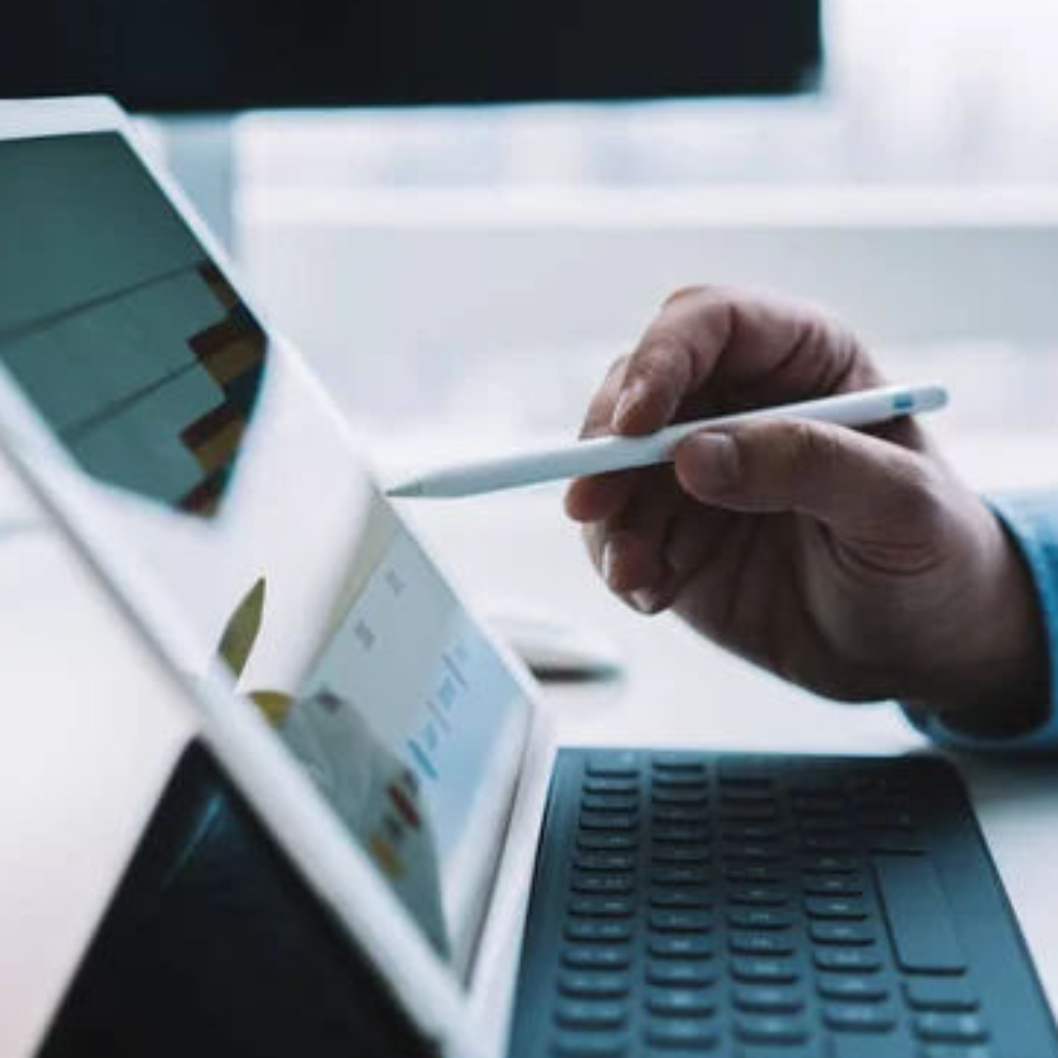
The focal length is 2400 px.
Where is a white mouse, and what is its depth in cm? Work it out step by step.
Position in the image: (553, 644)
Edge pixels: (483, 615), (621, 667)
Size in pixels = √((621 - 483)² + (667 - 615)²) = 147 px
Actual size ≈ 5.0 cm
Depth = focal length × actual size / size in pixels = 2400 × 5.0 / 147 = 81.6 cm
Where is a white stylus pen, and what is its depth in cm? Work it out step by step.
Position in the image: (664, 445)
Edge pixels: (390, 492), (945, 393)
Size in pixels = √((945 - 390)² + (492 - 393)²) = 564 px
Actual size ≈ 16.8 cm
Depth = focal length × actual size / size in pixels = 2400 × 16.8 / 564 = 71.5 cm
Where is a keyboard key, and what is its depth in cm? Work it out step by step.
Position in the image: (919, 916)
Edge pixels: (892, 857), (942, 971)
Size in pixels = √((942 - 892)² + (971 - 857)²) = 124 px
Actual size ≈ 3.2 cm
Depth = focal length × actual size / size in pixels = 2400 × 3.2 / 124 = 61.9 cm
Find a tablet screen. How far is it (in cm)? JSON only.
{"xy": [232, 495], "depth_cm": 61.2}
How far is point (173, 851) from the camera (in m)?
0.654
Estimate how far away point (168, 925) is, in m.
0.613
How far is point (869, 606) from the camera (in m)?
0.745
